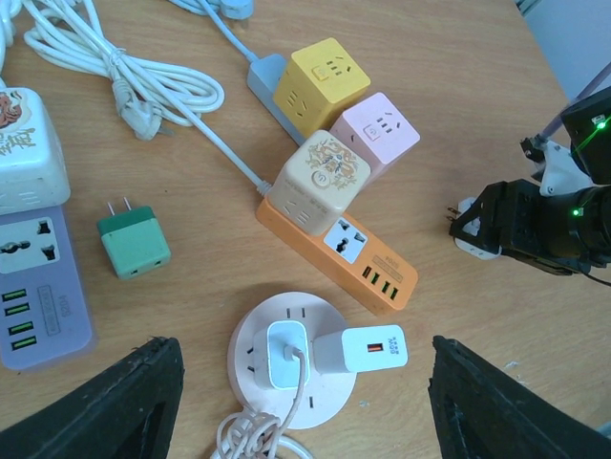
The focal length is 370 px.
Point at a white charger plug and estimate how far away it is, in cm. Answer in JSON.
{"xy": [361, 349], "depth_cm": 25.1}
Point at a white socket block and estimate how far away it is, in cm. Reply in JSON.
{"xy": [321, 179], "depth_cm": 27.5}
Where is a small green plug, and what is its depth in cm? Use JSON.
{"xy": [132, 236], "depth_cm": 27.7}
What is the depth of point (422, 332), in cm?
36.5
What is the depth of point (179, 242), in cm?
31.4
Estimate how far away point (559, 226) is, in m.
0.306
